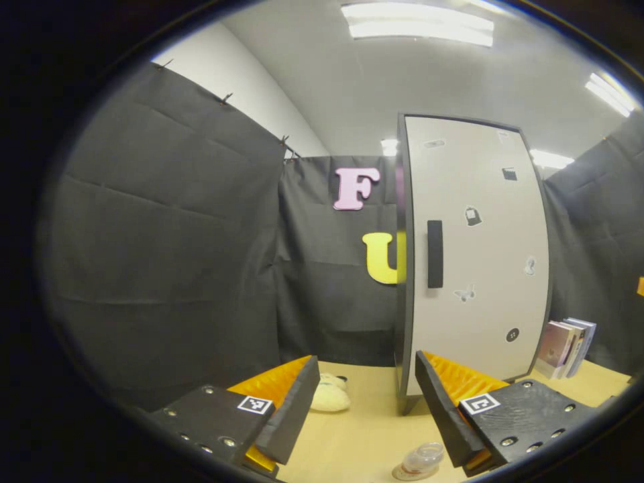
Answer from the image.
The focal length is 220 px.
The distance from the camera to the black handle seen at column 435, row 253 is 462 millimetres.
The straight-line distance between the spot at column 249, row 285 and the spot at column 276, row 213 is 542 millimetres.
For the spot at column 398, row 109 versus the spot at column 276, row 213, closer to the camera is the spot at column 276, row 213.
Seen from the camera, the spot at column 359, row 353 lies at a depth of 1117 millimetres.
Looking through the camera, the spot at column 255, row 166 is about 1141 millimetres away.
